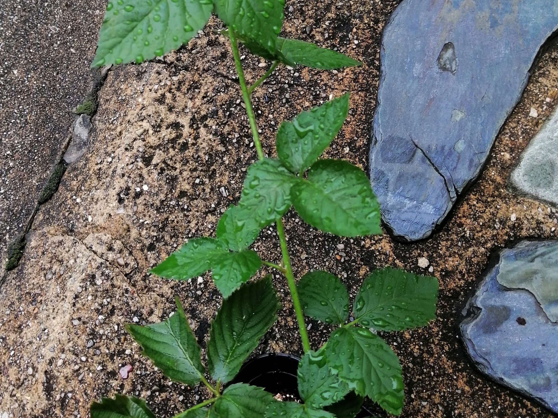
Quick one: depth of the green plant stem located at (260, 158), in millimeters? Number only. 363
